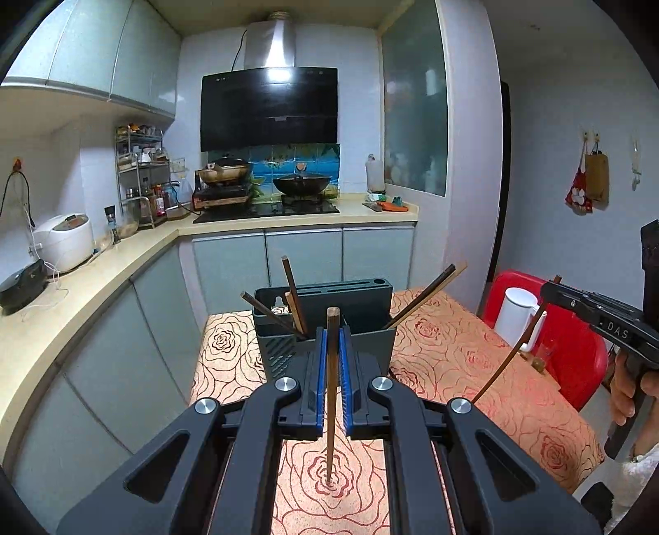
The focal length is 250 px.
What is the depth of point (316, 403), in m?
0.07
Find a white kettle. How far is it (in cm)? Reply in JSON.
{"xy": [520, 307], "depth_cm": 65.6}
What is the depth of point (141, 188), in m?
0.98
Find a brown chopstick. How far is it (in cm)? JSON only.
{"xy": [246, 296], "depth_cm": 26.6}
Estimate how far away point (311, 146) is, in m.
1.50
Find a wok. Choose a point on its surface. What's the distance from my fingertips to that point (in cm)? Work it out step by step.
Where the fingertips would meet: at (328, 339), depth ≈ 13.1 cm
Wok: at (303, 184), depth ≈ 121.7 cm
Ahead = object depth − fingertip depth = 121.7 − 13.1 = 108.6 cm
Right of the fingertips ≈ -12.9 cm
Down from the fingertips ≈ -47.7 cm
Distance = √(ahead² + right² + down²) = √(108.6² + (-12.9)² + (-47.7)²) = 119.3 cm
